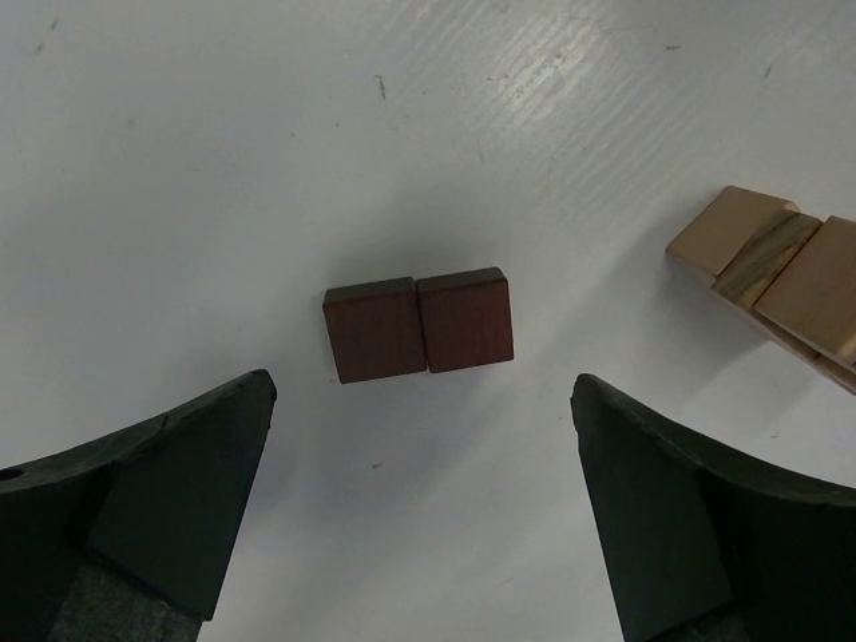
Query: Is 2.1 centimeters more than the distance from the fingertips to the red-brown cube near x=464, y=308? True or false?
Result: false
